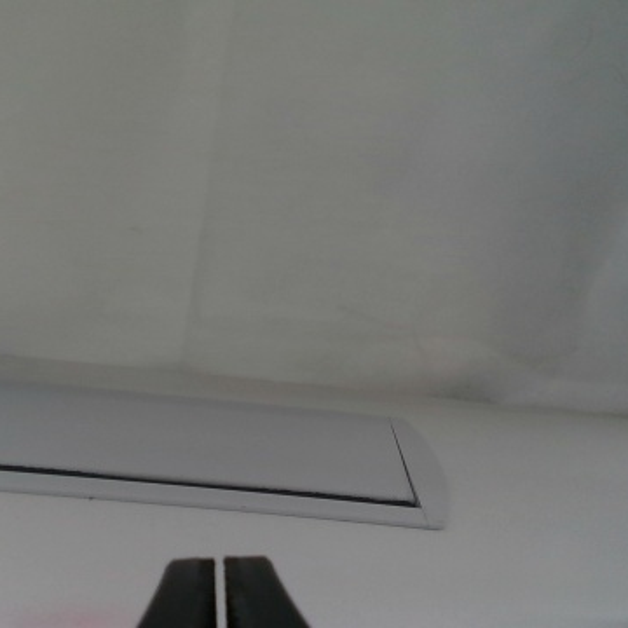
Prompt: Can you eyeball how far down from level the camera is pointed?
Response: 22°

